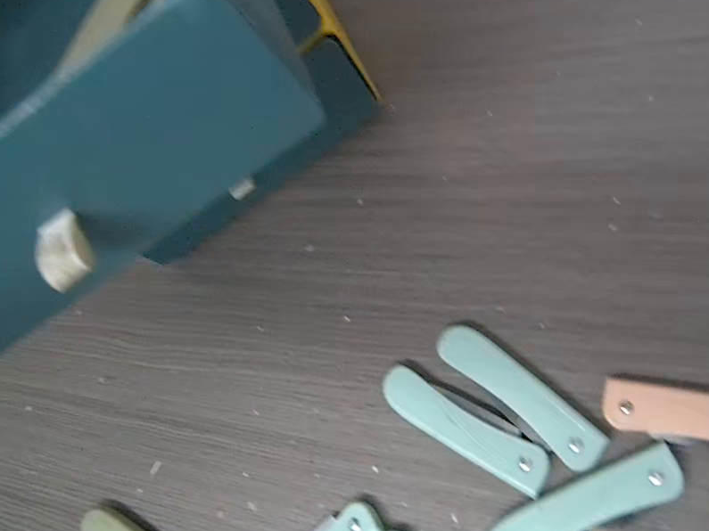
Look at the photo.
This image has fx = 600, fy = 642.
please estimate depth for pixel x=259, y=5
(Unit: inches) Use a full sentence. The estimated depth of pixel x=259, y=5 from the camera is 7.8 inches.
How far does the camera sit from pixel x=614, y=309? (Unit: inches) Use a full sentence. From the viewpoint of this photo, pixel x=614, y=309 is 11.4 inches away.
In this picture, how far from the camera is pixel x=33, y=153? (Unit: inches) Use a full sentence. Seen from the camera, pixel x=33, y=153 lies at a depth of 7.3 inches.
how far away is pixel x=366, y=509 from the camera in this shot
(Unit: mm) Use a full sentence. The camera sees pixel x=366, y=509 at a depth of 315 millimeters.
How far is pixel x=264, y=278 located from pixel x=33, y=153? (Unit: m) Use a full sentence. The real-world distance between pixel x=264, y=278 and pixel x=33, y=153 is approximately 0.222 meters.
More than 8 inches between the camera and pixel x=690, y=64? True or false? True
